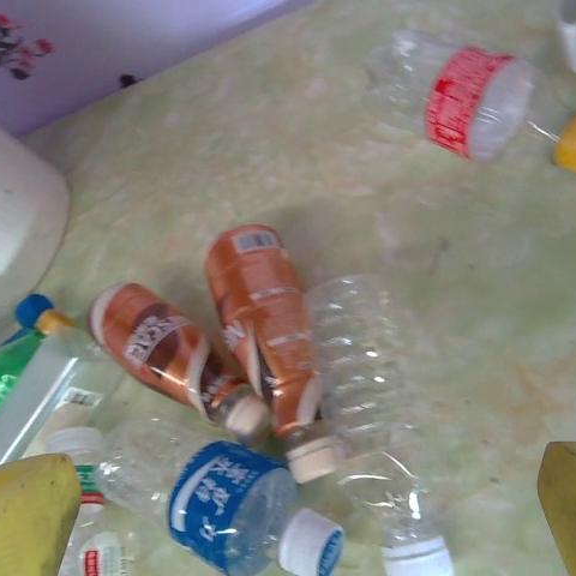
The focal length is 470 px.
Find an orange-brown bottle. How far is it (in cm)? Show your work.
Pixel: (157, 345)
Endpoints: (158, 391), (205, 337)
Size in pixels = sqrt((205 - 158)^2 + (391 - 337)^2) = 72 px
Real size: about 4.8 cm
Distance from the camera = focal length * real size / size in pixels = 470 * 4.8 / 72 = 31.3 cm
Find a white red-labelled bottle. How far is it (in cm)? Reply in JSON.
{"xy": [467, 96], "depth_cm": 26.2}
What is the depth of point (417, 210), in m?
0.319
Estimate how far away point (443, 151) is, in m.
0.326
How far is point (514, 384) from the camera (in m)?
0.251
